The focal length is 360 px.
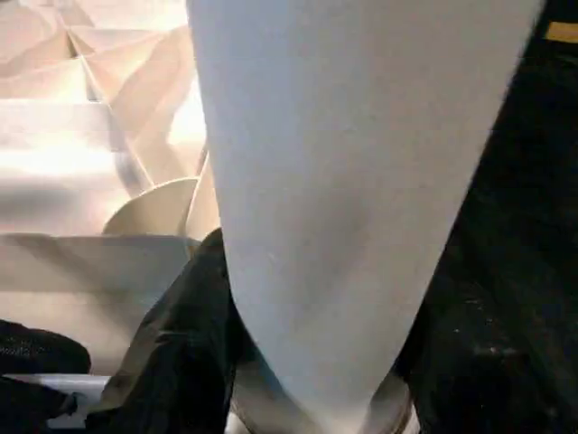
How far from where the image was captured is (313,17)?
0.04 m

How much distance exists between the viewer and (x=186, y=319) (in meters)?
0.07

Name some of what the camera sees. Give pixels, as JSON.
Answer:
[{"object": "leg", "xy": [352, 180]}]

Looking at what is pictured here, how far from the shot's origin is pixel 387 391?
8.8cm

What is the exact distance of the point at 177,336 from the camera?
2.54 inches
